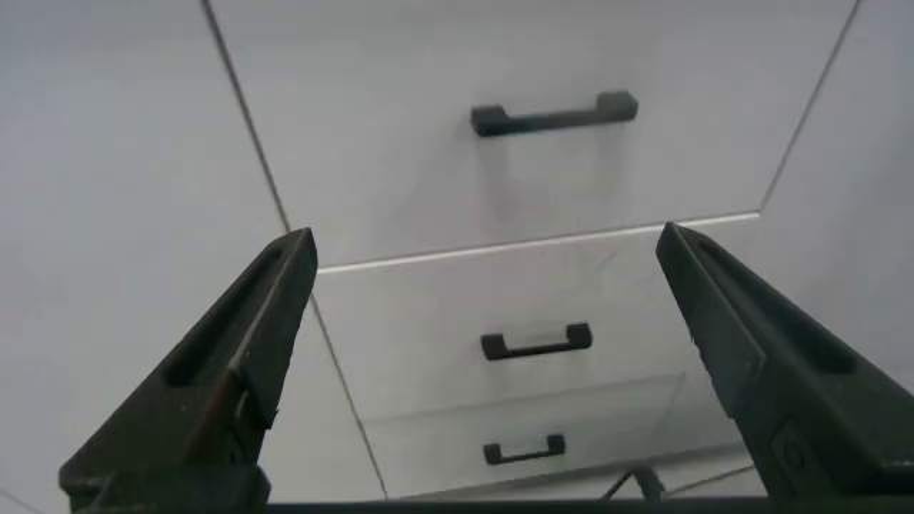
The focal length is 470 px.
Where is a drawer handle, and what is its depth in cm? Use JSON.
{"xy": [617, 104], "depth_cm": 27.7}
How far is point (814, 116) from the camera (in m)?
0.326
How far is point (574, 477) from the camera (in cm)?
67.4
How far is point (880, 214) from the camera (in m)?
0.412
